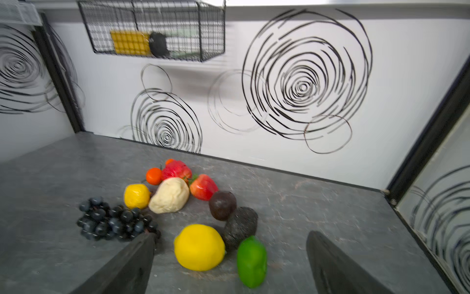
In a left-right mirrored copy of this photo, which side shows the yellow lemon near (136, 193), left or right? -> Right.
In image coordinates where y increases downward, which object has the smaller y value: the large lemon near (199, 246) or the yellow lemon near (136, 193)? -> The yellow lemon.
